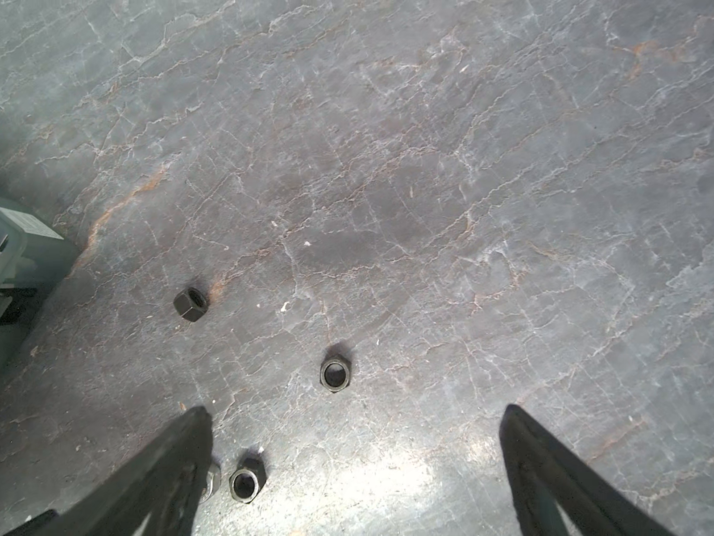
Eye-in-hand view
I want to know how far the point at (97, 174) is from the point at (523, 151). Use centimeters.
33.7 cm
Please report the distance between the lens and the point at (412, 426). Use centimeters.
21.1 cm
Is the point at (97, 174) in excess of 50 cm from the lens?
no
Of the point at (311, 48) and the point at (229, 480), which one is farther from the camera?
the point at (311, 48)
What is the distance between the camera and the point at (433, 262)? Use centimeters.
21.8 cm
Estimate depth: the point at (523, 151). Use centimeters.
21.9 cm
